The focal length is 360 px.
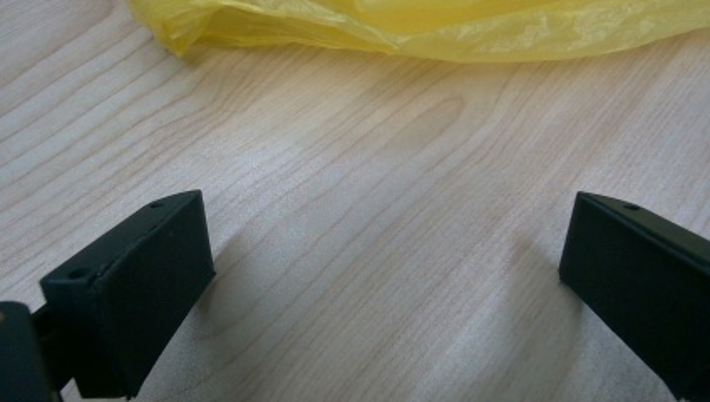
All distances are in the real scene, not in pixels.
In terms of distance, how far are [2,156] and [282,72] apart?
0.090m

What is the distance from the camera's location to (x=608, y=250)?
7.3 centimetres

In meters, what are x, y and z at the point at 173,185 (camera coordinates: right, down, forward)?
(-0.054, -0.005, 0.107)

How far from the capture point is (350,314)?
0.302 feet

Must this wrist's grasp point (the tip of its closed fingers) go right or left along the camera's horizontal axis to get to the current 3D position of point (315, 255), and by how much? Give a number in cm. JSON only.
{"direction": "left", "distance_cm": 2.1}

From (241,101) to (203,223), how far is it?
54mm

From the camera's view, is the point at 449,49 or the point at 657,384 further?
the point at 449,49

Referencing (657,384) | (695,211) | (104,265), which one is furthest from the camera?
(695,211)

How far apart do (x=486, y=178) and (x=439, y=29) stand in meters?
0.053

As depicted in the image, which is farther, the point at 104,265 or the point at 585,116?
the point at 585,116

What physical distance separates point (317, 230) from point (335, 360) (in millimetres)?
34

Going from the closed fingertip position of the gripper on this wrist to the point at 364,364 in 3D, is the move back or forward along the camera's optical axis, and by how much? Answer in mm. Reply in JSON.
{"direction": "back", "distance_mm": 25}

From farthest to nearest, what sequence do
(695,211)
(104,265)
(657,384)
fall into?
(695,211) → (657,384) → (104,265)

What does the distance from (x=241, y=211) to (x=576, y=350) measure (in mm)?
94

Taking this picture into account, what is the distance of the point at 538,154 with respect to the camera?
0.365ft

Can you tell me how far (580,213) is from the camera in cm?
8.0

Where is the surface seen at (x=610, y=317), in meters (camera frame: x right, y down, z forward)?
(0.052, 0.024, 0.074)

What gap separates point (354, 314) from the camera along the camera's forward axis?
0.092 metres

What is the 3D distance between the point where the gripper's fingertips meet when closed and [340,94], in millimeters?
41

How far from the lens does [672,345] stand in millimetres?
62

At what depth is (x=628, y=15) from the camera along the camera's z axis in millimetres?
123

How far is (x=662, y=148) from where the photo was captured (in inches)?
4.41

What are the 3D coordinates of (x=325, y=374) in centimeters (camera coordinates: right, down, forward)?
(-0.7, 4.1, 8.6)

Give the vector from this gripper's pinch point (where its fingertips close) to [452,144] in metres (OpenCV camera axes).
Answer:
(0.020, -0.019, 0.001)

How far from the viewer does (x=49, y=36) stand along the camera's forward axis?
13.3 cm

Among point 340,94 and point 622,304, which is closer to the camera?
point 622,304

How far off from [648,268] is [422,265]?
0.157 ft
